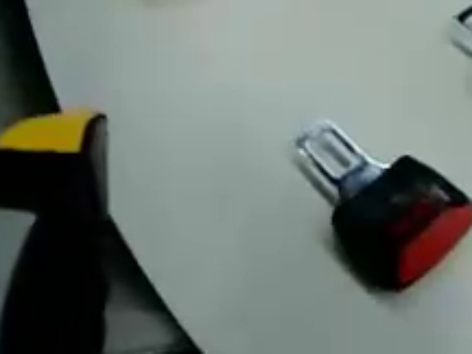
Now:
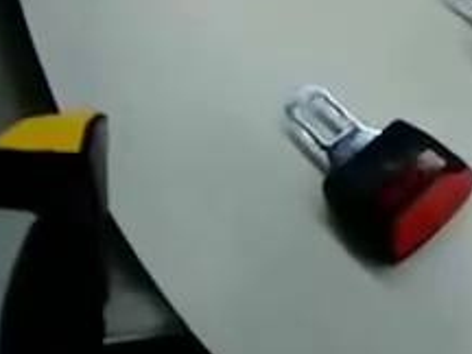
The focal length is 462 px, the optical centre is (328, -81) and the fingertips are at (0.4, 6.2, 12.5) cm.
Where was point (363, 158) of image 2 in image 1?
[372, 191]
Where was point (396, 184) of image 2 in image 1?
[403, 216]
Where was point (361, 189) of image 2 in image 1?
[370, 219]
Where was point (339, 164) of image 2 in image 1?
[348, 197]
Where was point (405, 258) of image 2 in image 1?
[409, 286]
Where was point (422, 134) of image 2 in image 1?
[428, 169]
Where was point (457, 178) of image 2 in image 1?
[461, 211]
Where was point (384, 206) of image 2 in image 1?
[391, 236]
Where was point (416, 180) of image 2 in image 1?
[422, 212]
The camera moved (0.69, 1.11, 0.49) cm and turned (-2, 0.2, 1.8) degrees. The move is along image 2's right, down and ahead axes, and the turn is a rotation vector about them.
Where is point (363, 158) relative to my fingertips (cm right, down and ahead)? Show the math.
Match in image 1: (372, 191)
Lens distortion: too large to triangulate
Estimated depth ≈ 16.5 cm
Right of the camera ≈ 1.4 cm
Down from the camera ≈ 9.5 cm
From the fingertips = (right, down, depth) - fingertips = (1.4, 9.5, 16.5) - (0.4, 6.2, 12.5) = (1.0, 3.3, 4.0) cm
Between the fingers? no
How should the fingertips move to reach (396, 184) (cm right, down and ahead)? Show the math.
Match in image 1: (403, 216)
Lens distortion: too large to triangulate
Estimated depth ≈ 15.2 cm
Right of the camera ≈ 2.6 cm
Down from the camera ≈ 10.0 cm
From the fingertips = (right, down, depth) - fingertips = (2.6, 10.0, 15.2) - (0.4, 6.2, 12.5) = (2.2, 3.8, 2.7) cm
Between the fingers? no
